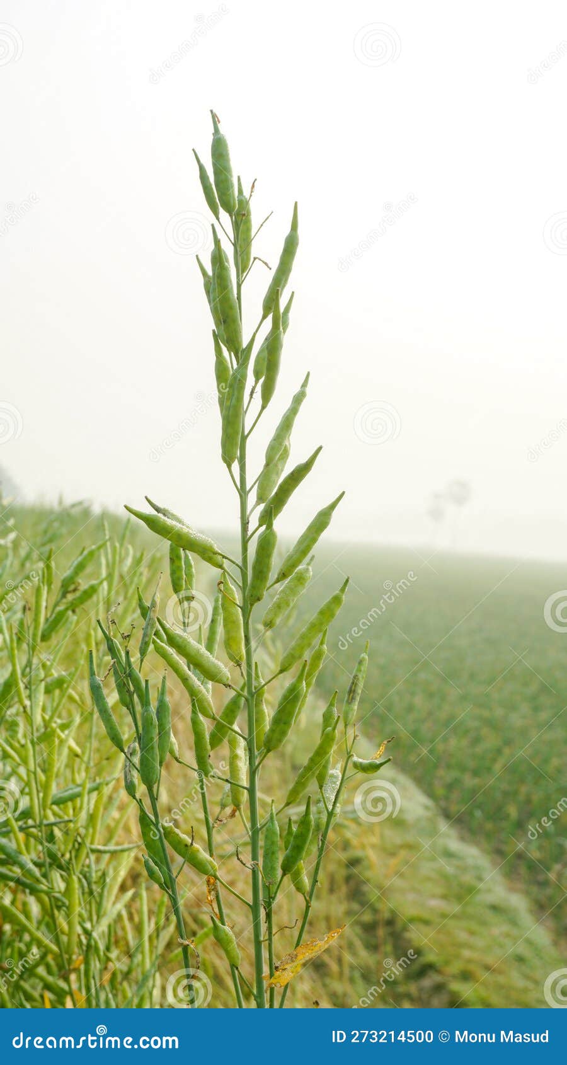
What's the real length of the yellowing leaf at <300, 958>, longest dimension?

~0.03 meters

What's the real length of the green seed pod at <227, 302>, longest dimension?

~0.05 meters

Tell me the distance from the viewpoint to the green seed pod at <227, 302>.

~0.33 meters

